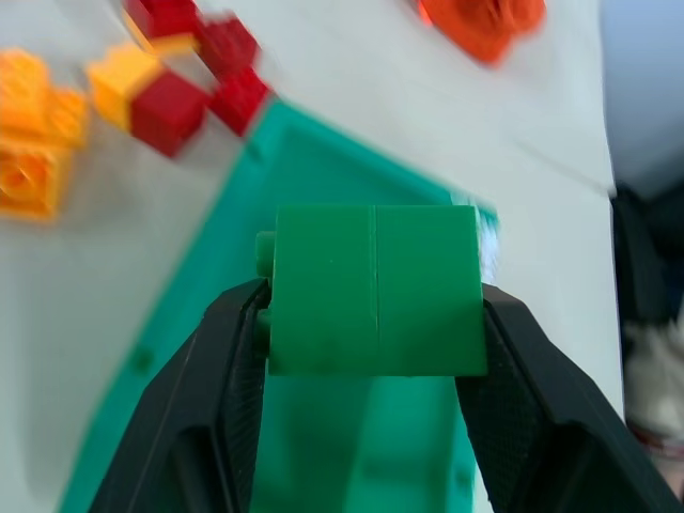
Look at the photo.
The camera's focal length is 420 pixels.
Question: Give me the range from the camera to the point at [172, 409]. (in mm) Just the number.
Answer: 60

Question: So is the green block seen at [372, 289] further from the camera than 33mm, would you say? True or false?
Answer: true

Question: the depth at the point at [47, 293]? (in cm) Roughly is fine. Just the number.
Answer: 17

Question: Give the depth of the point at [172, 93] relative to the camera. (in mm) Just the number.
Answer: 197

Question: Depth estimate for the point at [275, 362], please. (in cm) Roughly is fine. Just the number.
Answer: 8

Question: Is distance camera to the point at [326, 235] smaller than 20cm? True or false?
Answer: true

